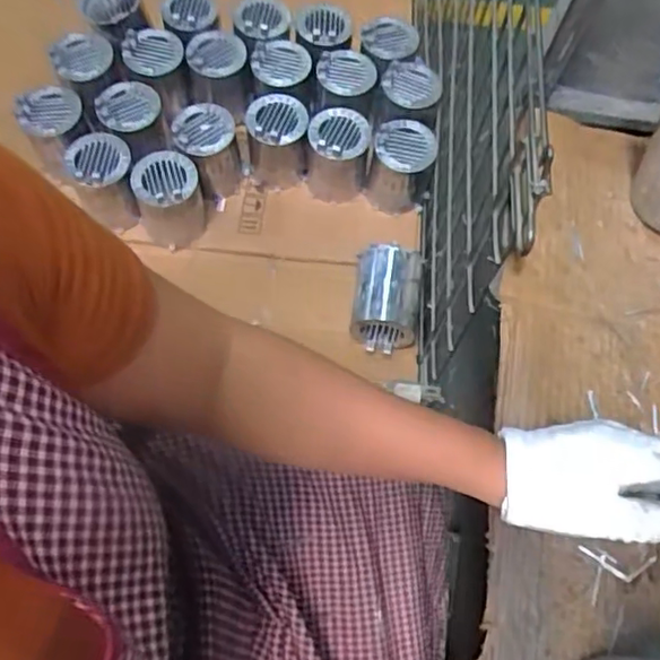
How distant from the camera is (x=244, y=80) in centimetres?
100.9

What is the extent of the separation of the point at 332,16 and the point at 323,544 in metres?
0.778

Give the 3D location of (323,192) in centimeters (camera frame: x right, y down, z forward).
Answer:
(-0.9, -21.0, 103.2)

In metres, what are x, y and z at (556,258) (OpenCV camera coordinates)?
(0.186, -0.059, 0.555)

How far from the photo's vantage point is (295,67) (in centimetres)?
99.3

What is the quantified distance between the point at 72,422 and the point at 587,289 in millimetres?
414

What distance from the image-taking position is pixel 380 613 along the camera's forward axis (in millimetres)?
637

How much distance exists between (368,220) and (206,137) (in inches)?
10.62

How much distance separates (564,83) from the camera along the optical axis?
25.39 inches

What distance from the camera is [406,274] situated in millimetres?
897

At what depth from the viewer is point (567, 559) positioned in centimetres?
46.5

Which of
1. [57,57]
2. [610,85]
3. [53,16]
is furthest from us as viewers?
[53,16]

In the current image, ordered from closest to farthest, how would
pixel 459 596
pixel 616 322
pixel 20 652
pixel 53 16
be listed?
pixel 20 652 → pixel 616 322 → pixel 459 596 → pixel 53 16

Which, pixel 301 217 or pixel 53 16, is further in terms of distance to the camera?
pixel 53 16

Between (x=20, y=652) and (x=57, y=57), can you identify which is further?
(x=57, y=57)

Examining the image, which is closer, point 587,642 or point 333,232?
point 587,642

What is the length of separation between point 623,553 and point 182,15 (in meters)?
0.927

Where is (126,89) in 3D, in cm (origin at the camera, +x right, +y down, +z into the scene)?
(-28.4, -33.5, 94.0)

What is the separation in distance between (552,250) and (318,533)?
32.5 centimetres

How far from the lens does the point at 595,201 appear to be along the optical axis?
1.908ft

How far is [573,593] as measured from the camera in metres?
0.456

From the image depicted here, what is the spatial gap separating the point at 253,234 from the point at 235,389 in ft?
1.982

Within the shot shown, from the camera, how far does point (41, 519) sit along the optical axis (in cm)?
27.6
